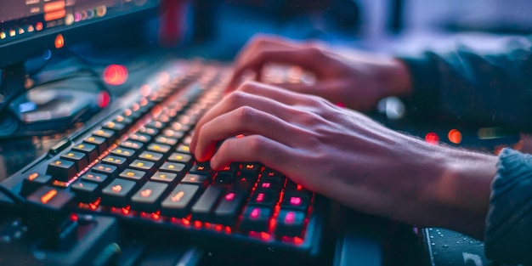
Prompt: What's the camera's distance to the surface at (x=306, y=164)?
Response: Approx. 0.437 m.

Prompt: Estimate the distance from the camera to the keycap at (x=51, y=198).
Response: Approx. 0.405 m.

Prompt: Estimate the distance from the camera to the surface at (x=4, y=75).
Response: Approx. 0.523 m.

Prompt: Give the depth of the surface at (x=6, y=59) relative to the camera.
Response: Approx. 0.477 m.

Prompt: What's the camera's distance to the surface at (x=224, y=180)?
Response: Approx. 0.438 m.

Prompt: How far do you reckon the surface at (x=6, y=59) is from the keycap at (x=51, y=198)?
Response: Approx. 0.123 m.

